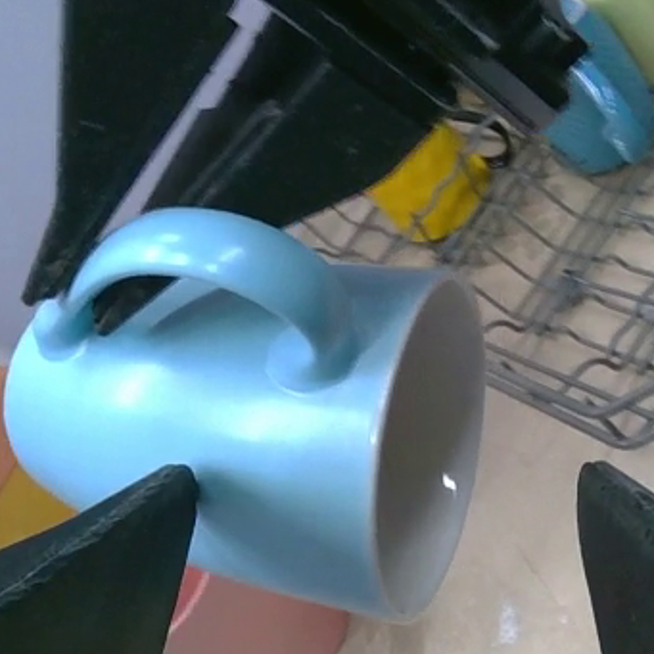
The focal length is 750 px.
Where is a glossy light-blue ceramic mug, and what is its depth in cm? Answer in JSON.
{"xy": [315, 386], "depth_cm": 13.2}
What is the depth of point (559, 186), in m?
0.562
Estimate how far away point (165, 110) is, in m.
0.109
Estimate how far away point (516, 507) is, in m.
0.448
